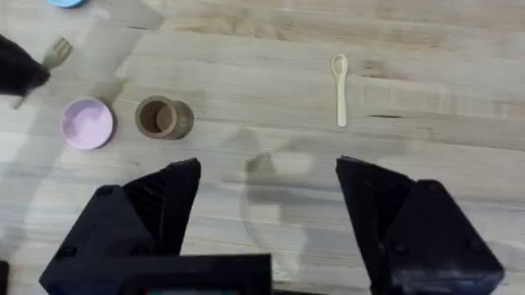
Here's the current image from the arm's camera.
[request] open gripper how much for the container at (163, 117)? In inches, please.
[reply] The container at (163, 117) has a width of 2.2 inches.
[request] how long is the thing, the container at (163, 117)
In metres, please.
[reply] Along its longest axis, the container at (163, 117) measures 0.081 metres.
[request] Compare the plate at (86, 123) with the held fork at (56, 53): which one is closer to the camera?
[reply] Between the plate at (86, 123) and the held fork at (56, 53), the lens is nearest to the held fork.
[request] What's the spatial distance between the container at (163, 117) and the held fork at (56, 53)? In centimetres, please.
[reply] Between the container at (163, 117) and the held fork at (56, 53), the distance is 15.0 centimetres.
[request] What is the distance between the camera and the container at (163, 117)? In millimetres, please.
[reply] Measured from the camera, the container at (163, 117) is 442 millimetres away.
